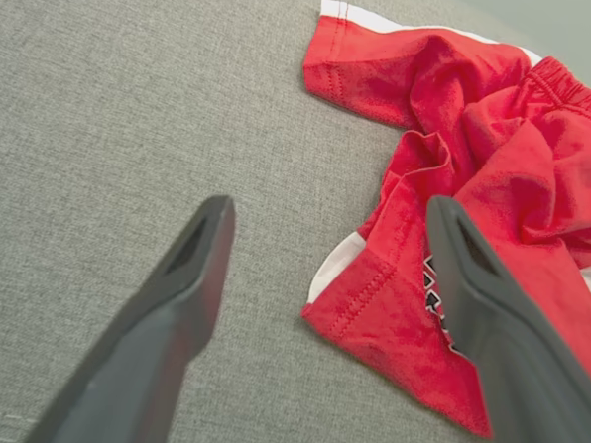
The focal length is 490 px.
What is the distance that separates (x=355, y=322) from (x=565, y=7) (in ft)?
2.492

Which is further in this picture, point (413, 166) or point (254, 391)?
point (413, 166)

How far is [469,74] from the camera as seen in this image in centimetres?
23.2

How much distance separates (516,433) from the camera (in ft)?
0.216

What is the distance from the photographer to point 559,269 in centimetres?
19.7

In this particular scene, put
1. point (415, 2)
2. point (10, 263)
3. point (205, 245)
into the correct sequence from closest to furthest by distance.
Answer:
point (205, 245), point (10, 263), point (415, 2)

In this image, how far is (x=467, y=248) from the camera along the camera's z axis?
8.5 cm

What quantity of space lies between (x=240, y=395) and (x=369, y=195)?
105mm

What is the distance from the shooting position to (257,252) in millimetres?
196

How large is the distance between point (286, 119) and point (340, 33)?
0.230ft

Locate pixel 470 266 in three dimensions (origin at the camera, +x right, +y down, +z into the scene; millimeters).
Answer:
(29, 7, 80)

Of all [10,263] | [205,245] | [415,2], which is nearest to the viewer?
[205,245]

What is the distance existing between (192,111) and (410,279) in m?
0.116

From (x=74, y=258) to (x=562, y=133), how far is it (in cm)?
20.5

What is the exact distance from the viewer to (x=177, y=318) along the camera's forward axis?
75 millimetres

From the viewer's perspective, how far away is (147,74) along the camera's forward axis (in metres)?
0.211

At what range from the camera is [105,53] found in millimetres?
208

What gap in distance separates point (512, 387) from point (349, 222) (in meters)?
0.151

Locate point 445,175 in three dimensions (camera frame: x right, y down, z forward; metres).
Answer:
(0.066, -0.020, 0.209)

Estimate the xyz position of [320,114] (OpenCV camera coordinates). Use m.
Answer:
(0.013, -0.054, 0.239)

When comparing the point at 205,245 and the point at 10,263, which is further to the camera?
the point at 10,263

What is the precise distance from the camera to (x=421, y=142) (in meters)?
0.227

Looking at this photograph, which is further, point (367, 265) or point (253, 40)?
point (253, 40)
